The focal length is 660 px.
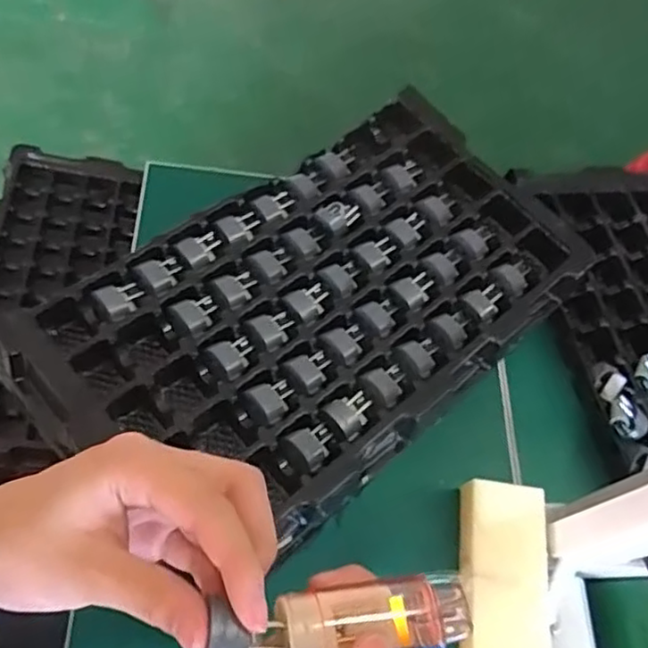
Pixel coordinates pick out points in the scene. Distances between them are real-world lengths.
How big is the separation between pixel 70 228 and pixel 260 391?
0.455m

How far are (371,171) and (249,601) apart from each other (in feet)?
1.149

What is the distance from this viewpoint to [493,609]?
1.369 feet

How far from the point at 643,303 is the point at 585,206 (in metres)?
0.102

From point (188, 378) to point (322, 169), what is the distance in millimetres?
188

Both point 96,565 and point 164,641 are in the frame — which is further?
point 164,641

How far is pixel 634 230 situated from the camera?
59.1cm

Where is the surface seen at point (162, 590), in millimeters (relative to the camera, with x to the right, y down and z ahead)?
(-54, 89, 218)

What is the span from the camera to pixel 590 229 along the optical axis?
1.919ft

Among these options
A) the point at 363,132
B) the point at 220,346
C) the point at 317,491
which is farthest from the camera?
the point at 363,132

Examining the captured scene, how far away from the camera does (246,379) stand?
39.8 cm

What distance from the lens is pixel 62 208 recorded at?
768mm

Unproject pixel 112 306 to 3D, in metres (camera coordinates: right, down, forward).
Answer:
(-0.135, -0.011, 0.414)

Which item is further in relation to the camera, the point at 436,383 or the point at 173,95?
the point at 173,95

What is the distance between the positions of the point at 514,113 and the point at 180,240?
1.960 m

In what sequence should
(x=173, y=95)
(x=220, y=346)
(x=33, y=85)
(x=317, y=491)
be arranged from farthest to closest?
(x=173, y=95)
(x=33, y=85)
(x=220, y=346)
(x=317, y=491)

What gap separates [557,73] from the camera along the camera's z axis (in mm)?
2085

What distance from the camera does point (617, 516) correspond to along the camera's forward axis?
38.7 centimetres

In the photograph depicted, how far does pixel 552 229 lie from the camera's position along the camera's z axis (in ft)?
1.612

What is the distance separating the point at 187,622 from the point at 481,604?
0.263m

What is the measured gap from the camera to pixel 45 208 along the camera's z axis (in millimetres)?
760

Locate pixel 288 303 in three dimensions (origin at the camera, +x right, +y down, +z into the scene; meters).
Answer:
(-0.024, -0.014, 0.436)

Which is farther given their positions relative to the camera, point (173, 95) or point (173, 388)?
point (173, 95)
